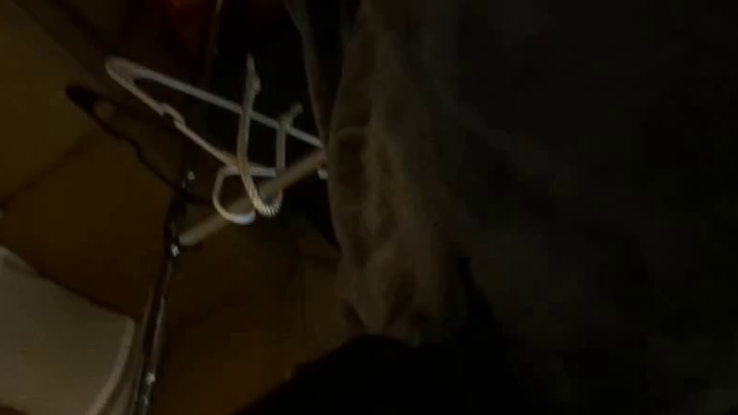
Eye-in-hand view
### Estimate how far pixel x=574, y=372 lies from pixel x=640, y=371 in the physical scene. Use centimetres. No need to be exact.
~1 centimetre

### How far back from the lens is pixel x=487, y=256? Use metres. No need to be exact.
It's 0.11 metres away.

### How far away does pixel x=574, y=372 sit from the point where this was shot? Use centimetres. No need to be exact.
10 centimetres or so.

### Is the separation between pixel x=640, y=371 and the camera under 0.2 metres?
yes

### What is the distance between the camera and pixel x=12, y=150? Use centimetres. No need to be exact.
About 128 centimetres.

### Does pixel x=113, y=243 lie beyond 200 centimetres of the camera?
no

